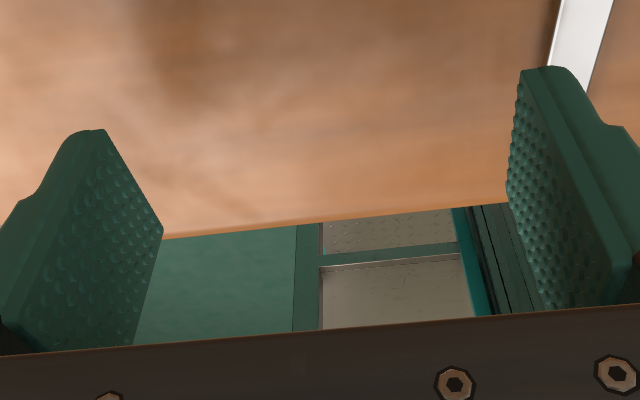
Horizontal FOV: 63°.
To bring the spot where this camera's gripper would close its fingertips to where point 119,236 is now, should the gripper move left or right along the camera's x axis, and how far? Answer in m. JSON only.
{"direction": "left", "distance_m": 0.047}

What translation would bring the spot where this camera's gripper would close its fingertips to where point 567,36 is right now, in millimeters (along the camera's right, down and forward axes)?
(62, -31, -2)

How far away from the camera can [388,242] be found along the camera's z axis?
45.68 inches

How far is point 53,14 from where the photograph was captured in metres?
0.129

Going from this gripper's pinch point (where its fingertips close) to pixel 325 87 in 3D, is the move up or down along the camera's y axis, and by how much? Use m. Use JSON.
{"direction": "up", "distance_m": 0.021}

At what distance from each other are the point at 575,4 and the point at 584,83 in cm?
2.4

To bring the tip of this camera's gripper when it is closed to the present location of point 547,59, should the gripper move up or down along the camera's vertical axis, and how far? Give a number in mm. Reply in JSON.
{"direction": "up", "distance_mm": 26}

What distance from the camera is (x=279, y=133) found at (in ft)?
0.513

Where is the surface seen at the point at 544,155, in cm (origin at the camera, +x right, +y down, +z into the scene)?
(4.4, -0.9, 10.2)

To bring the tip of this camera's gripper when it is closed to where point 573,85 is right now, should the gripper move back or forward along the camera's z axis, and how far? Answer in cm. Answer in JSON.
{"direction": "back", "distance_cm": 2.7}

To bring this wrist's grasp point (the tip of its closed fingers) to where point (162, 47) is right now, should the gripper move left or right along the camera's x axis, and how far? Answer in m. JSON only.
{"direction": "left", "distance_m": 0.040}

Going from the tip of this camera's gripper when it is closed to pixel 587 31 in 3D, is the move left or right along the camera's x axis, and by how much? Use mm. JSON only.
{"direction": "right", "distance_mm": 67}

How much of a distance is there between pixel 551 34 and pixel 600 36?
12 millimetres

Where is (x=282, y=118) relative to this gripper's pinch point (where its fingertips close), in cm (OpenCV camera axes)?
(-1.0, -1.4, 2.1)

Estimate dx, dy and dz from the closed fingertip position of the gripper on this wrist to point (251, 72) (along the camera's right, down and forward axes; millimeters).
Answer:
(-18, -25, 10)

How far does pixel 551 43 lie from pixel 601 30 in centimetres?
1.2

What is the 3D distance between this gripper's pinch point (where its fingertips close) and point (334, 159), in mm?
34

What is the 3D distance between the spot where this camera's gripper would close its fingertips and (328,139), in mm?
29

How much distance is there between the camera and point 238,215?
18.3cm

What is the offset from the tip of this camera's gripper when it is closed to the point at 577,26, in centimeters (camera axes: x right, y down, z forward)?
(6.4, -3.2, -0.4)
